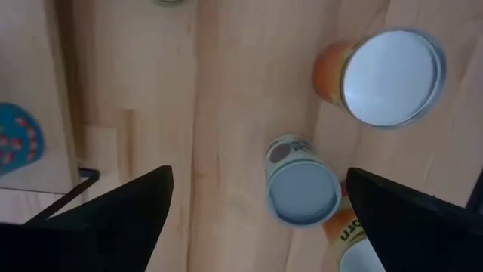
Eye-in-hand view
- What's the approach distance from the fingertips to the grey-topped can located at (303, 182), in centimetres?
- 9.1 cm
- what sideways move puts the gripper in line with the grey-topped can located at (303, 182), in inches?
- right by 1.6 in
